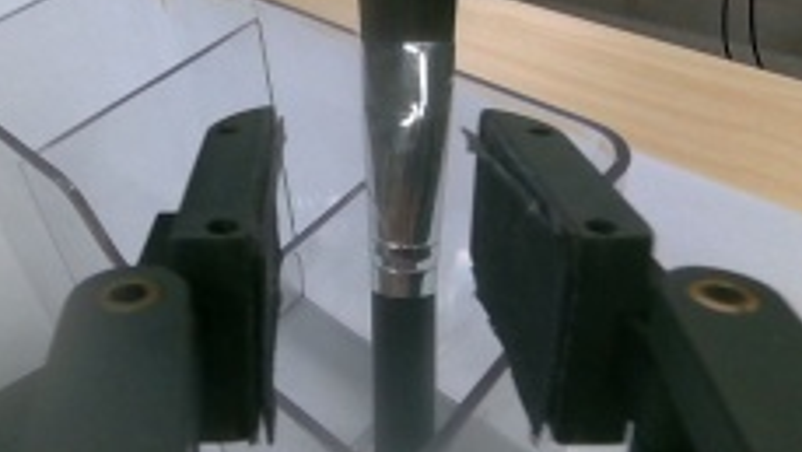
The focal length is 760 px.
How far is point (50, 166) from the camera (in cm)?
12.7
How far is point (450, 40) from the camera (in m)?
0.128
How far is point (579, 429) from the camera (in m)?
0.080
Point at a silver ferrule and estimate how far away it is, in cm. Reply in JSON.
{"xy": [408, 68], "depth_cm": 12.8}
